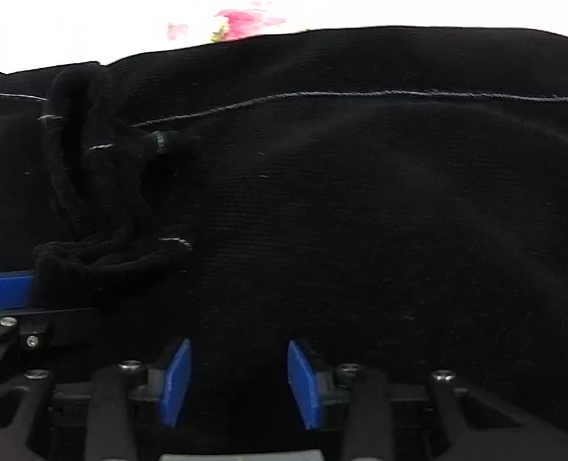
Q1. Looking from the camera, how much further away is point column 308, row 200 than point column 351, row 341?
A1. The extra depth of point column 308, row 200 over point column 351, row 341 is 1.1 inches.

Q2. Which has the larger depth value, point column 378, row 357 or point column 86, row 28?
A2. Ranking point column 378, row 357 and point column 86, row 28 by depth, the farther comes out as point column 86, row 28.

Q3. Distance of point column 97, row 34 from the lens?
A3. Measured from the camera, point column 97, row 34 is 15.6 inches away.

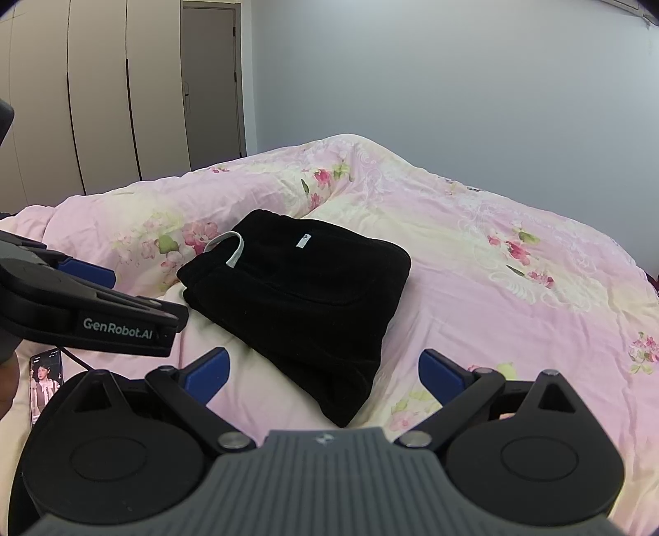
Q4. Looking from the camera, how much further away is point column 391, row 224 than point column 555, row 469?
A4. The extra depth of point column 391, row 224 over point column 555, row 469 is 26.0 inches.

Q5. Which has the larger depth value, point column 300, row 87 or point column 327, row 397?
A5. Ranking point column 300, row 87 and point column 327, row 397 by depth, the farther comes out as point column 300, row 87.

Q6. Distance of point column 111, row 148 from the lens?
A6. Measured from the camera, point column 111, row 148 is 58.9 inches away.

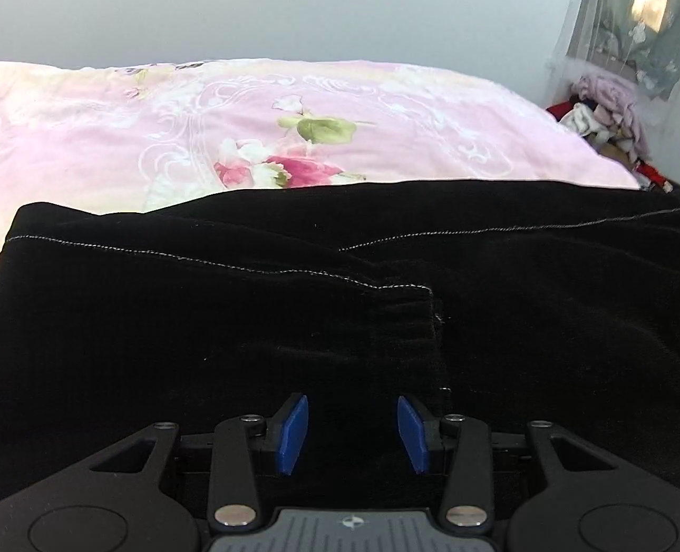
Q7. Looking from the camera, how much further away is point column 337, row 266 than point column 442, row 441?
A7. The extra depth of point column 337, row 266 over point column 442, row 441 is 4.9 inches.

Q8. Which has the larger depth value, point column 523, row 454 or point column 269, row 20?
A8. Ranking point column 523, row 454 and point column 269, row 20 by depth, the farther comes out as point column 269, row 20.

Q9. Distance of point column 122, row 61 from the lens?
A9. Measured from the camera, point column 122, row 61 is 49.3 inches away.

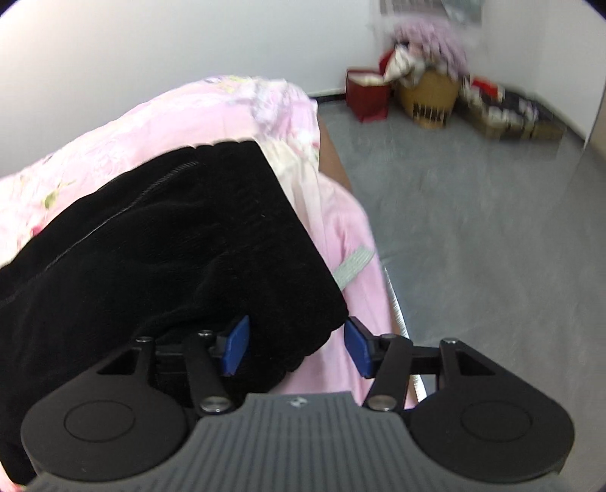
Q10. Which has the larger depth value, point column 127, row 368 or point column 413, row 58?
A10. Ranking point column 127, row 368 and point column 413, row 58 by depth, the farther comes out as point column 413, row 58.

Q11. Distance of point column 336, row 101 from the lens?
A11. Measured from the camera, point column 336, row 101 is 66.3 inches away.

